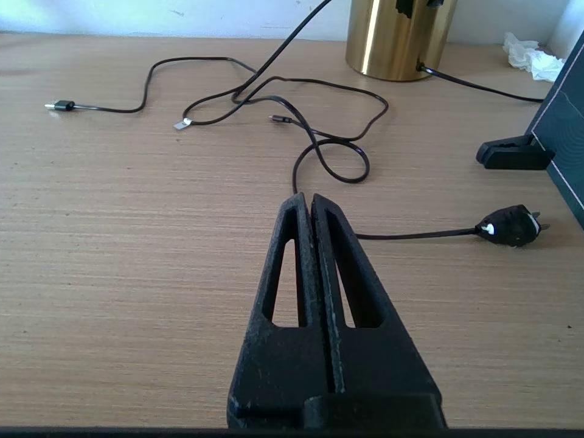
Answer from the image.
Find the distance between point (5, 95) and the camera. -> 432 millimeters
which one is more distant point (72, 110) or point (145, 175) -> Point (72, 110)
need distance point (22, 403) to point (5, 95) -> 372 millimeters
